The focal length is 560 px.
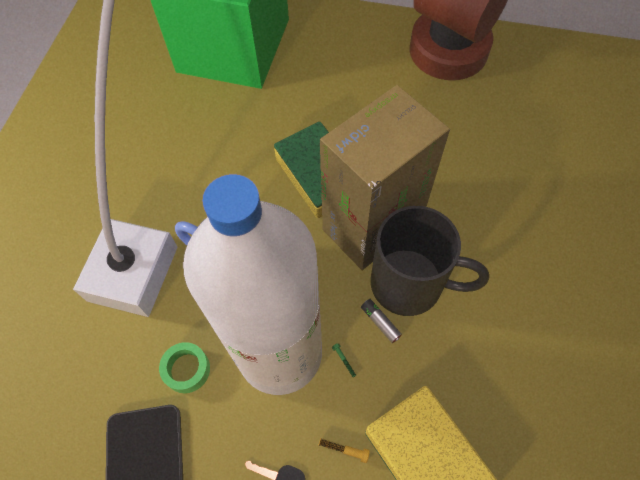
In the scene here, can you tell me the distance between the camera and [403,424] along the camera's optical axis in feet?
1.676

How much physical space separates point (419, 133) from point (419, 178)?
0.054 meters

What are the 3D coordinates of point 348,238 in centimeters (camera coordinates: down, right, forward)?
(-0.2, 3.0, 58.3)

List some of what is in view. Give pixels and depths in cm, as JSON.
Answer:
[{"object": "bottle", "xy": [257, 285], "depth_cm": 33.2}, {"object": "bolt", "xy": [346, 450], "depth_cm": 52.3}]

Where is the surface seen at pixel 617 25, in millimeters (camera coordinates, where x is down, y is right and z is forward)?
(-644, 893, 1671)

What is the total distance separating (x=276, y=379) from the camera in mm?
494

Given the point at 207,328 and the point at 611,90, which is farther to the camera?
the point at 611,90

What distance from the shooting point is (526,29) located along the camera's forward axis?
77.1 centimetres

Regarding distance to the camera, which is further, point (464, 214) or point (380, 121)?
point (464, 214)

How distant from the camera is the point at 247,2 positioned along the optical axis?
612 mm

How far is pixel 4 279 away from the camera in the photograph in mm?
618

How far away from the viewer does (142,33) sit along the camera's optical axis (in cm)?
78.1

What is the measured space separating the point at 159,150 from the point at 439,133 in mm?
369

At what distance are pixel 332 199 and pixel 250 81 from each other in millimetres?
260

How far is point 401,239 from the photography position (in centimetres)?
59.3

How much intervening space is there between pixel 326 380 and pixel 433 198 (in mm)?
247

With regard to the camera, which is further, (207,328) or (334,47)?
(334,47)

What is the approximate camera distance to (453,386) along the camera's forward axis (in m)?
0.557
